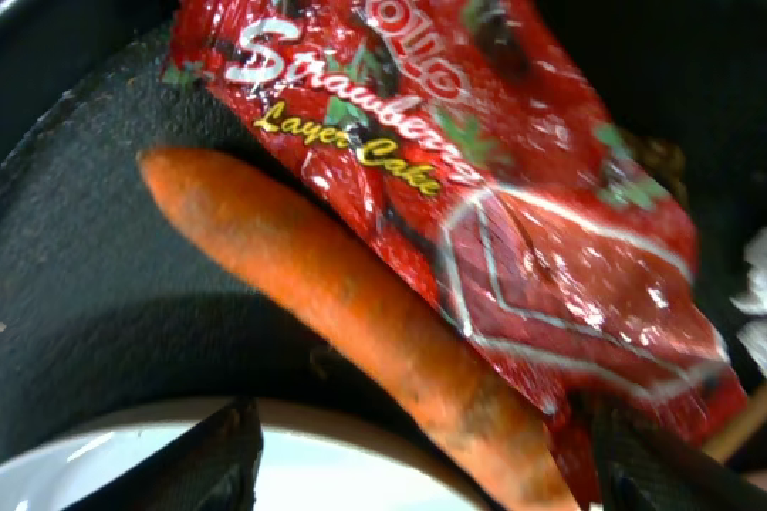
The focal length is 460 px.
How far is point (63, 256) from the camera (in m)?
0.112
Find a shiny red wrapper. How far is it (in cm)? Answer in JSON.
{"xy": [418, 101], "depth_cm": 8.4}
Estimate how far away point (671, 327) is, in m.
0.091
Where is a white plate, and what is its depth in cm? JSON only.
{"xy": [338, 466], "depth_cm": 13.7}
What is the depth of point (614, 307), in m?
0.092
